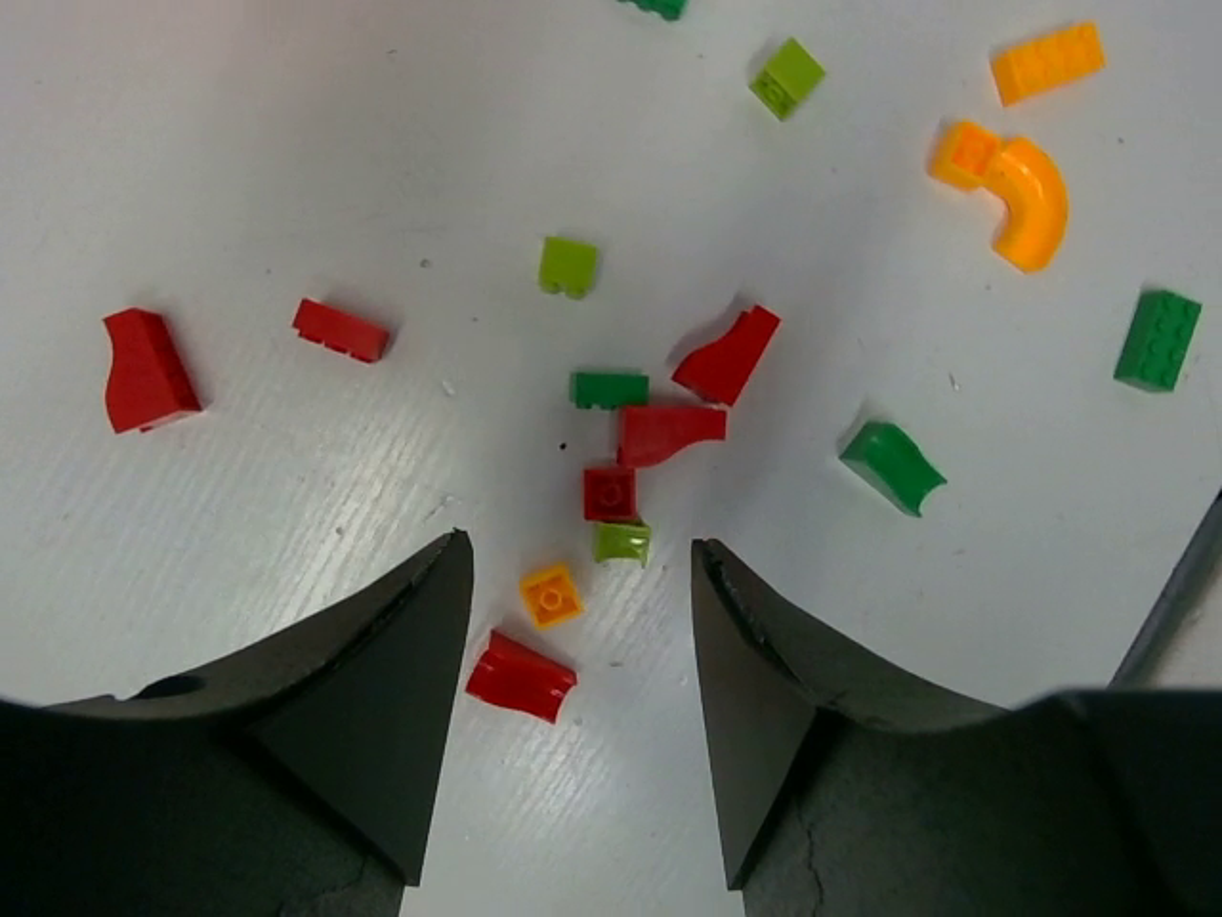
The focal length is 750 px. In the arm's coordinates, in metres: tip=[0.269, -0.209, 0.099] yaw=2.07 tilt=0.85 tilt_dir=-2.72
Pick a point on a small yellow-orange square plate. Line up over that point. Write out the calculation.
Small yellow-orange square plate: at (550, 595)
Going straight down, the gripper lands at: (567, 507)
Gap right in the picture ≈ -0.005 m
Gap up in the picture ≈ -0.028 m
Picture right, in the arm's axes = (cos(yaw), sin(yaw)) = (cos(2.07), sin(2.07)) = (-0.479, 0.878)
Picture up, in the arm's axes = (-sin(yaw), cos(yaw)) = (-0.878, -0.479)
Move = gap right × picture right + gap up × picture up = -0.005 × (-0.479, 0.878) + (-0.028) × (-0.878, -0.479) = (0.027, 0.009) m
New position = tip + move = (0.269, -0.209) + (0.027, 0.009) = (0.296, -0.200) m
Length of the move = √(0.027² + 0.009²) = 0.028 m
Already lined up (within 0.02 m)? 0.028 ≥ 0.02, so no
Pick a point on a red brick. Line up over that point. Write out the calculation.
Red brick: at (520, 677)
Going straight down, the gripper lands at: (567, 507)
Gap right in the picture ≈ -0.014 m
Gap up in the picture ≈ -0.054 m
Picture right, in the arm's axes = (cos(yaw), sin(yaw)) = (cos(2.07), sin(2.07)) = (-0.479, 0.878)
Picture up, in the arm's axes = (-sin(yaw), cos(yaw)) = (-0.878, -0.479)
Move = gap right × picture right + gap up × picture up = -0.014 × (-0.479, 0.878) + (-0.054) × (-0.878, -0.479) = (0.054, 0.014) m
New position = tip + move = (0.269, -0.209) + (0.054, 0.014) = (0.323, -0.195) m
Length of the move = √(0.054² + 0.014²) = 0.056 m
Already lined up (within 0.02 m)? 0.056 ≥ 0.02, so no
